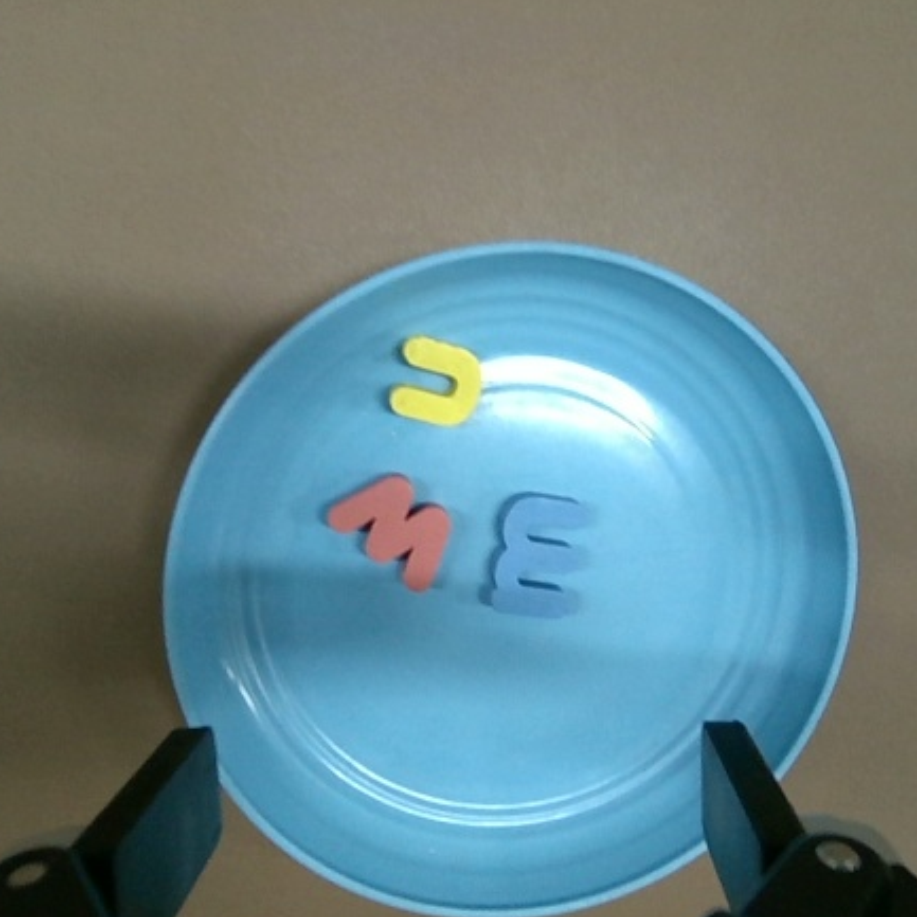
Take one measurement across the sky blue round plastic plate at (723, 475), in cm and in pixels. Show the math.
True size ≈ 19.4 cm
Edge pixels: (256, 824), (760, 333)
Size in the image = √((760 − 256)² + (824 − 333)²) = 704 px
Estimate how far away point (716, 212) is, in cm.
24.9
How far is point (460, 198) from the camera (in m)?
0.236
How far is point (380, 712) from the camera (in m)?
0.246
